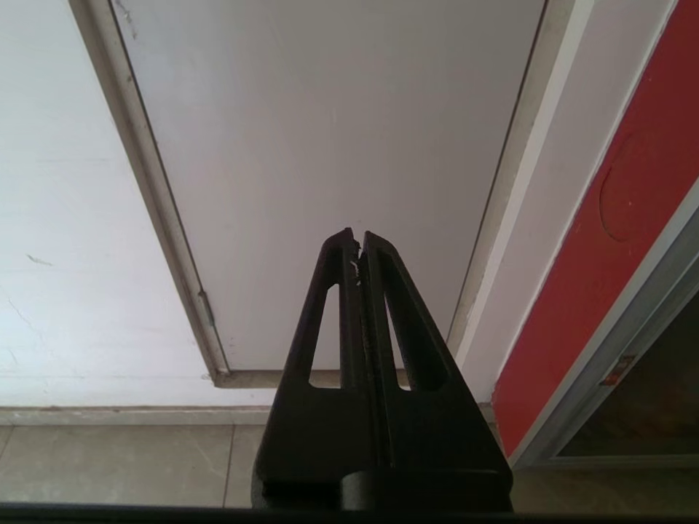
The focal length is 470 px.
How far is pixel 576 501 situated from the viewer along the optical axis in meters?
1.14

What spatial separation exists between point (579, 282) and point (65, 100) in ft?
2.53

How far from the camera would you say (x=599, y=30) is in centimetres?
56.5

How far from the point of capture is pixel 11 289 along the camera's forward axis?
84.1cm

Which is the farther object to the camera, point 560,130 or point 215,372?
point 215,372

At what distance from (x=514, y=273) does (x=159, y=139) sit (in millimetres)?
631

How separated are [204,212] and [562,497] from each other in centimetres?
104.7

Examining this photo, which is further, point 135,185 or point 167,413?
point 167,413

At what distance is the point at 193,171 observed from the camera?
71.1 cm

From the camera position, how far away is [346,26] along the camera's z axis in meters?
0.57

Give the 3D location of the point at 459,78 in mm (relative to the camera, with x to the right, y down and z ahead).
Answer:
(141, -240, 628)

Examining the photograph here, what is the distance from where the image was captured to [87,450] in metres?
1.18

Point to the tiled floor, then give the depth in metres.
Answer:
(53,466), 1.157 metres

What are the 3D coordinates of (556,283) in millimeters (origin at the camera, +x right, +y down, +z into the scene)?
(345, 35, 819)

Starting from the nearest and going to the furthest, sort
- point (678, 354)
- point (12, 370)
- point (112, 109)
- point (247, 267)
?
point (112, 109) → point (678, 354) → point (247, 267) → point (12, 370)

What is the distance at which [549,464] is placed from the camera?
3.380 feet

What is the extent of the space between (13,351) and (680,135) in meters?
1.24

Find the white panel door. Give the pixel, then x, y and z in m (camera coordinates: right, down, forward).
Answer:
[321, 145], at (-0.042, -0.170, 0.689)

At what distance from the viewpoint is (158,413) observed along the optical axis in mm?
1197
